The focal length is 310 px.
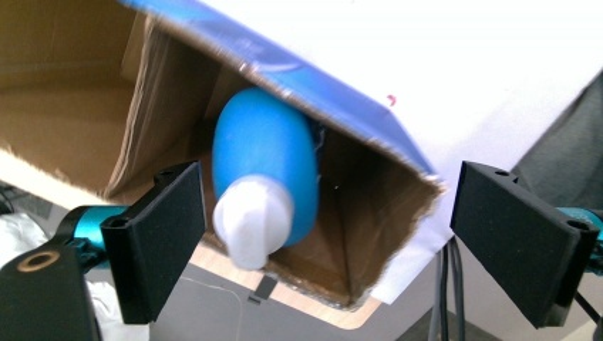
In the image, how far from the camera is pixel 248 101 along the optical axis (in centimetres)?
15.4

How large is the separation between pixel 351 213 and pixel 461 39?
0.180 meters

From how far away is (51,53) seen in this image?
21.8 cm

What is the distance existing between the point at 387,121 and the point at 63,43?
0.800 feet

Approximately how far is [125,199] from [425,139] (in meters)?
0.260

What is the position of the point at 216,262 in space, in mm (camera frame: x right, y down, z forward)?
(-106, 118, 392)

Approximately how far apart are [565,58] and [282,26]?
0.249m

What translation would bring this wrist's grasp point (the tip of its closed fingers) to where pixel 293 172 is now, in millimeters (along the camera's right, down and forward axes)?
(-14, -5, 28)

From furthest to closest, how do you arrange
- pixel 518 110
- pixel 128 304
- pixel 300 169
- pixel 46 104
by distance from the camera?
pixel 518 110, pixel 46 104, pixel 300 169, pixel 128 304

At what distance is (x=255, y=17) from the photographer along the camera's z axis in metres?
0.270

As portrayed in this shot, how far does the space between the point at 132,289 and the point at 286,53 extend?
22.5 centimetres

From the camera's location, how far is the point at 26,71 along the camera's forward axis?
0.674 feet

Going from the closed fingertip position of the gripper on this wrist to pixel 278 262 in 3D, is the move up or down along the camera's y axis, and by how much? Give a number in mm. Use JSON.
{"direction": "down", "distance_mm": 49}

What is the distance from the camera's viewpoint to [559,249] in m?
0.064

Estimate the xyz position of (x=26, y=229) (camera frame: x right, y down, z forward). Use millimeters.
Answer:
(-379, 83, 423)

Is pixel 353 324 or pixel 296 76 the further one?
pixel 353 324

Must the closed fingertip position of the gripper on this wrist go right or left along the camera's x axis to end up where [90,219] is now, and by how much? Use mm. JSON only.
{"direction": "left", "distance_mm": 62}

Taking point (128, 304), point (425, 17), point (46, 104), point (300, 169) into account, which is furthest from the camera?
point (425, 17)

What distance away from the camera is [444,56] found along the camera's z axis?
0.890 feet

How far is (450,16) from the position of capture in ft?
0.852

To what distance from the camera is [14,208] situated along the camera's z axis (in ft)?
1.386

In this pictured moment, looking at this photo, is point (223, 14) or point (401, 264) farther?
point (401, 264)

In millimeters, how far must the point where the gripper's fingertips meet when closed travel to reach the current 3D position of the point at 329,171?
207

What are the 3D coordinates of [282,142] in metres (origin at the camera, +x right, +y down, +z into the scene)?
(-0.008, -0.012, 0.142)

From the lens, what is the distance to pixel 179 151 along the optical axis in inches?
9.26

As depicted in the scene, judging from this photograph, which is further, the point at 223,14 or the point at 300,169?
the point at 223,14

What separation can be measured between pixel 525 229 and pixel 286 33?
250 millimetres
